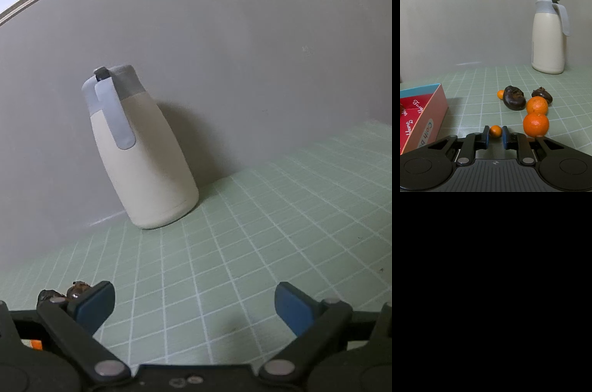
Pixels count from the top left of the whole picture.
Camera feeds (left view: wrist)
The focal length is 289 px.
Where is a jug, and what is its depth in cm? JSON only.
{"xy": [140, 164], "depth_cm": 41.8}
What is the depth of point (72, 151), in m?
0.531
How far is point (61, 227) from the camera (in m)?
0.584
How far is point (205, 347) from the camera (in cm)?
21.1
